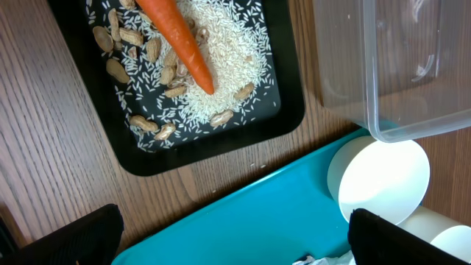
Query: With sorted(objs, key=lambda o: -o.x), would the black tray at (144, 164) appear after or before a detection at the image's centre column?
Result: after
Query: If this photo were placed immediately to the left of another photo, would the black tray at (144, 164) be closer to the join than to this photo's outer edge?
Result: no
